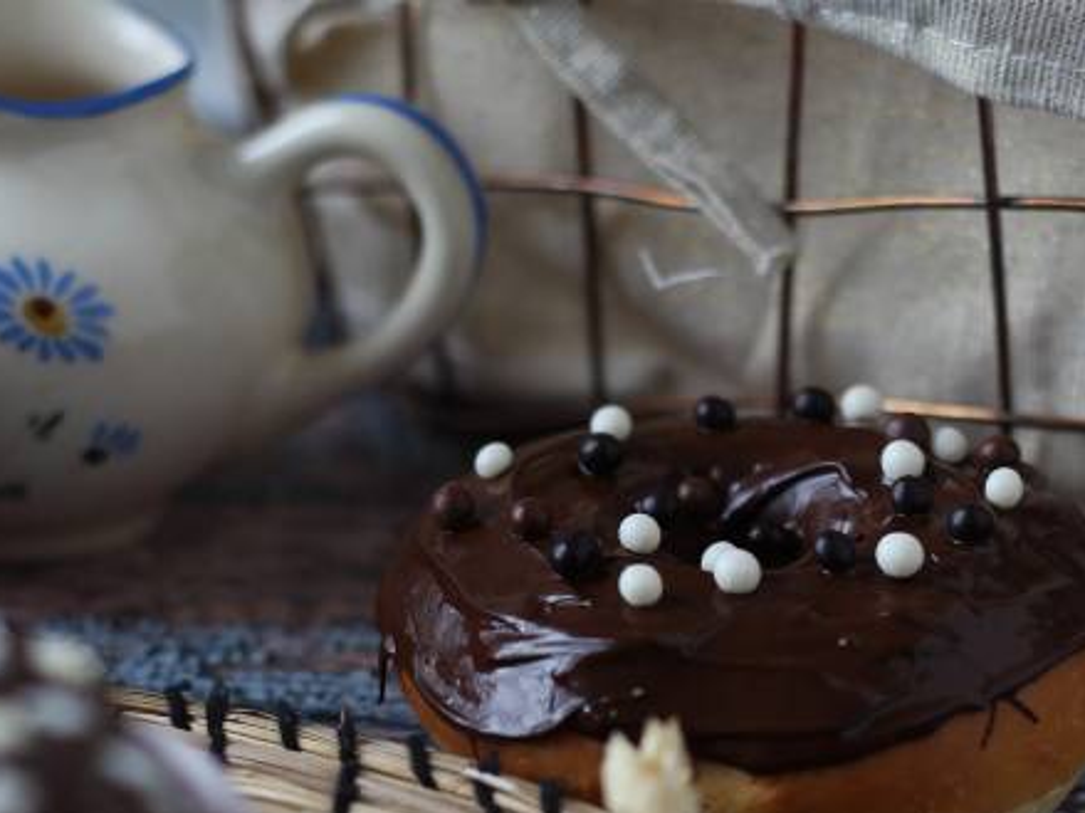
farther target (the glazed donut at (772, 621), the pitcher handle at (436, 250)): the pitcher handle
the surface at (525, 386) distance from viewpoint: 474mm
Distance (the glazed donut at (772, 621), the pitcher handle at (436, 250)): 114mm
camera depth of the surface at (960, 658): 357mm
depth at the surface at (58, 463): 426mm
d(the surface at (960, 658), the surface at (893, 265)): 94mm
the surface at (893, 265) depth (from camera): 431mm
